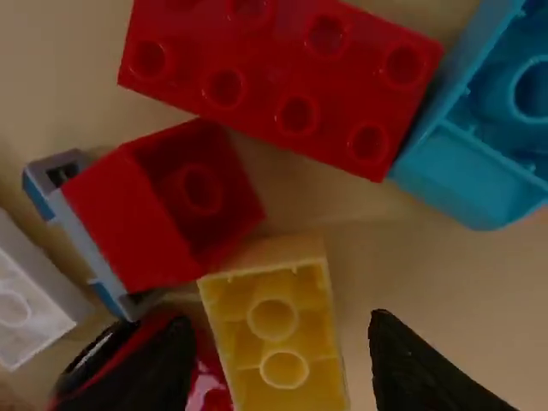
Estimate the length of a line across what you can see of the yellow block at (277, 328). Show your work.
True size ≈ 3.2 cm
Edges: (214, 339), (334, 320)
Size in pixels = √((334 − 214)² + (339 − 320)²) = 121 px
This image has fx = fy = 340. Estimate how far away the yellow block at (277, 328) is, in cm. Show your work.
Depth = focal length × true size ÷ size in pixels = 340 × 3.2 ÷ 121 = 9.0 cm
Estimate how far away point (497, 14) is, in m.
0.072
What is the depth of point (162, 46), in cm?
7.1
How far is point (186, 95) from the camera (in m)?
0.075
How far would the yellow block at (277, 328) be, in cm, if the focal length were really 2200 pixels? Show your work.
Depth = focal length × true size ÷ size in pixels = 2200 × 3.2 ÷ 121 = 58.2 cm
